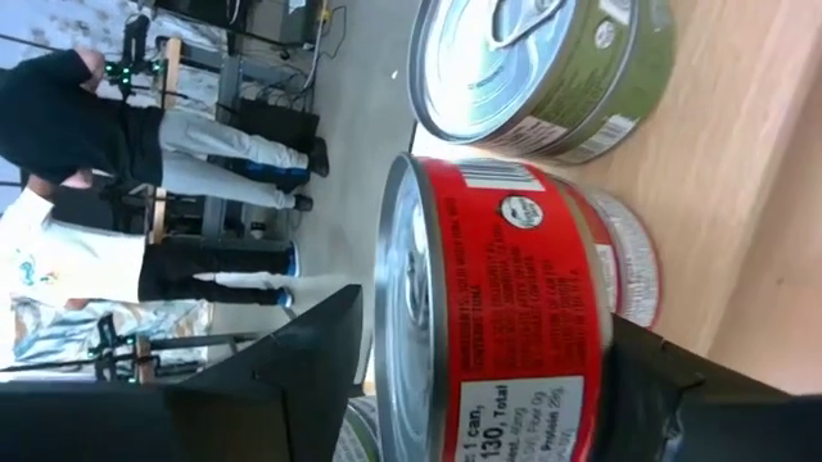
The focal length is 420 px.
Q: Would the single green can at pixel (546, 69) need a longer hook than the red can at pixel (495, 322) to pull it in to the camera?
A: yes
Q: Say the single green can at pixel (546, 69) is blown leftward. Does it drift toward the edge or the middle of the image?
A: the middle
